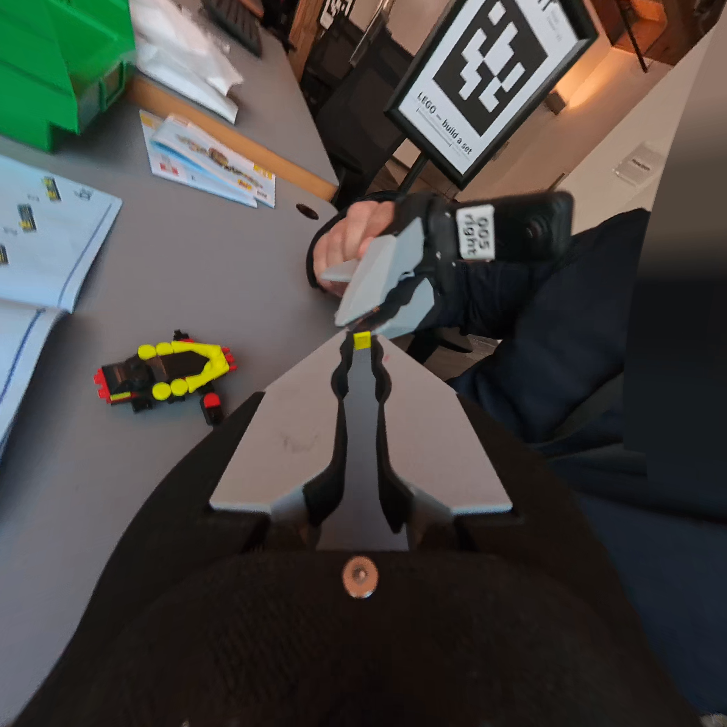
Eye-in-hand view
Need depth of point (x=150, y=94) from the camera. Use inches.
Depth: 14.1in.
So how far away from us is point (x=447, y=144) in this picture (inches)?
About 25.4in.
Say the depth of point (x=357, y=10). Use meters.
Roughly 4.559m from the viewpoint.
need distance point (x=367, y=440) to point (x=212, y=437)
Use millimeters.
Straight line: 166mm.
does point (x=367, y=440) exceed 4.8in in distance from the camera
yes
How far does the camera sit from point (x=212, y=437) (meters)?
It's about 0.079m away.
